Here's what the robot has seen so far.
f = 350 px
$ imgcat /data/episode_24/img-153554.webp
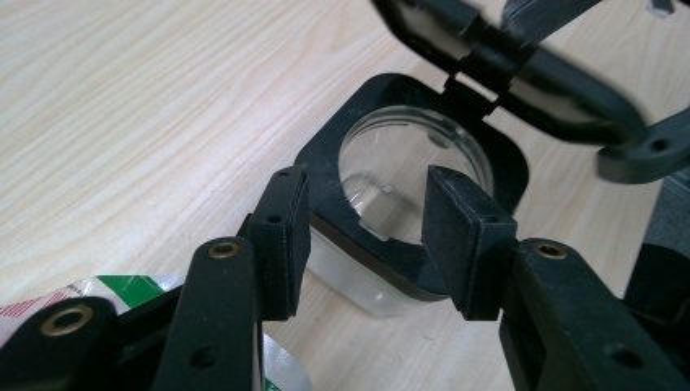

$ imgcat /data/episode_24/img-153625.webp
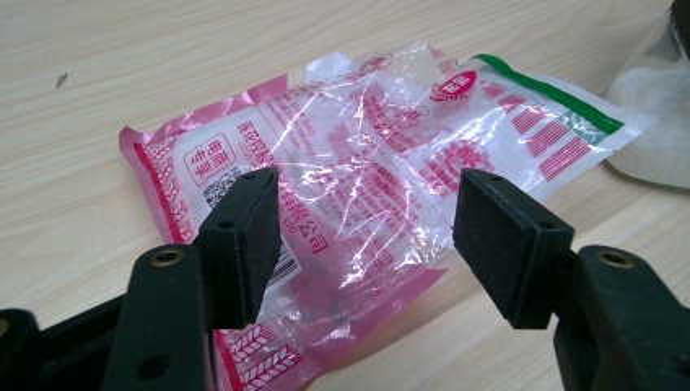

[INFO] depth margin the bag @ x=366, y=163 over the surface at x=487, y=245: 0.086 m
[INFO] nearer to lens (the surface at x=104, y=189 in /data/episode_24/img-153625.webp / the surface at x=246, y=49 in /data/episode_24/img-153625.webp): The surface at x=104, y=189 in /data/episode_24/img-153625.webp
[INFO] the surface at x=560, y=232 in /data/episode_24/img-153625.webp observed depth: 0.073 m
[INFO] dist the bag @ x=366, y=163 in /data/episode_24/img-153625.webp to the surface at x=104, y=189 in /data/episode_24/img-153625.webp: 0.146 m
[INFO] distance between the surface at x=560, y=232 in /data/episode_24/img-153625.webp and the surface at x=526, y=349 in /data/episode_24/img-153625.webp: 0.104 m
